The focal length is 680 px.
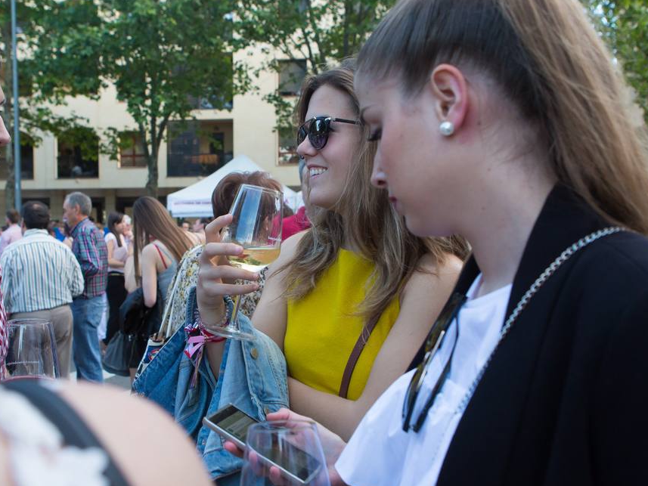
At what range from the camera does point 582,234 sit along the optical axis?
1.29m

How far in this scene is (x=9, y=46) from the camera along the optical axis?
18.6m

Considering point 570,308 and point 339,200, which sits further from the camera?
point 339,200

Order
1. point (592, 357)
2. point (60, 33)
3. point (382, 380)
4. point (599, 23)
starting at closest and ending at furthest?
point (592, 357) < point (599, 23) < point (382, 380) < point (60, 33)

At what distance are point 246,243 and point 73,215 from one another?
8.35 m

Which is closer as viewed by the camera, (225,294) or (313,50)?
(225,294)

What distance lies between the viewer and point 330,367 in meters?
2.34

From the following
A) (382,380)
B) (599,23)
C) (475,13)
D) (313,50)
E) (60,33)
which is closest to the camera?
(475,13)

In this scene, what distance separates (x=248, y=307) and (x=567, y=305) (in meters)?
1.97

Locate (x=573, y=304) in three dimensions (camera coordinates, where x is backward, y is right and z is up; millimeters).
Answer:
(-1209, 425, -107)

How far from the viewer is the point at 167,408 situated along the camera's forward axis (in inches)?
96.3

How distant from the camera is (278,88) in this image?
64.1 ft

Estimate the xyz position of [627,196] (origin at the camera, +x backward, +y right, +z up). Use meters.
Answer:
(-1.37, 0.58, 0.09)

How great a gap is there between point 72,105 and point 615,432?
34.3 metres

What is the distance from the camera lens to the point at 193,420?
7.84 ft

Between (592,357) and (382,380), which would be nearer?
(592,357)

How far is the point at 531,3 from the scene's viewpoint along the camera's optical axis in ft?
4.48

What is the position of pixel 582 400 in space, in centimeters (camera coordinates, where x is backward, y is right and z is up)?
(-112, 41, -25)

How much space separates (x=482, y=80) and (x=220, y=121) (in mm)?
31658

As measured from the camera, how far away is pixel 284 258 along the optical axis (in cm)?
279

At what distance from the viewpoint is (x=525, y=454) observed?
1.18 meters

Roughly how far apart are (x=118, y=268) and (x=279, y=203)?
970 centimetres

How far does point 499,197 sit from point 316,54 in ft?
59.4
